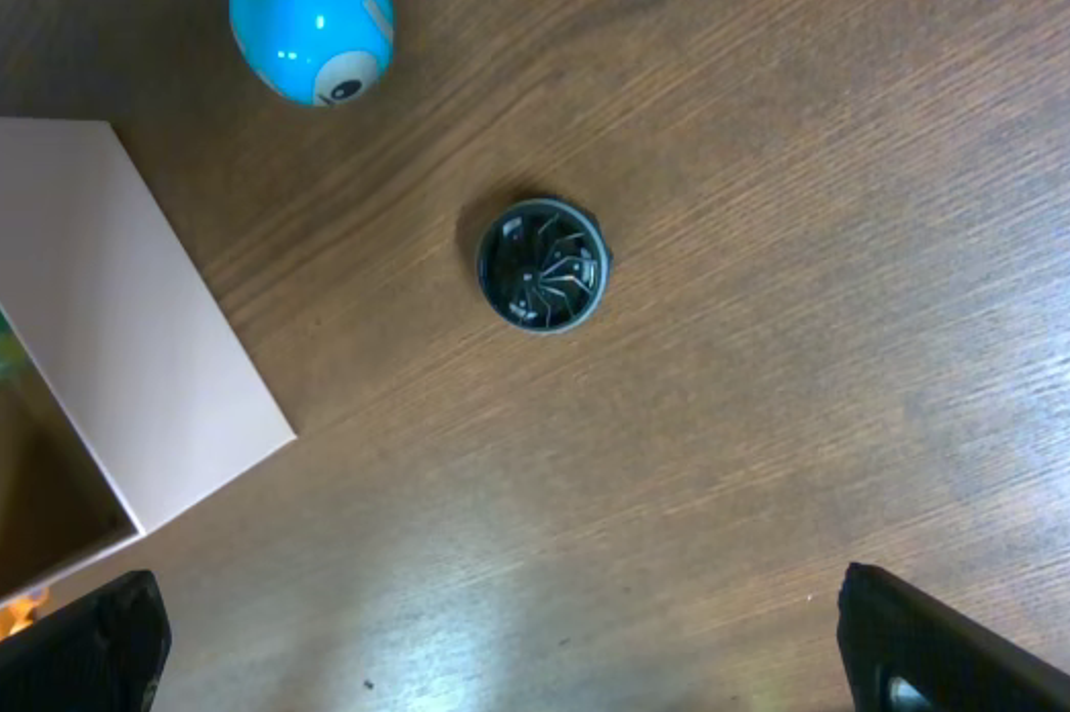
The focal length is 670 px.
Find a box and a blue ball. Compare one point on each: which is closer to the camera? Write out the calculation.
Box: at (25, 475), depth ≈ 40.4 cm
Blue ball: at (311, 39), depth ≈ 23.0 cm
Comparison: 23.0 < 40.4
Answer: blue ball
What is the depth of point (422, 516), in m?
0.34
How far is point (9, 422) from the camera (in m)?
0.41
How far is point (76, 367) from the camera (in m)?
0.26
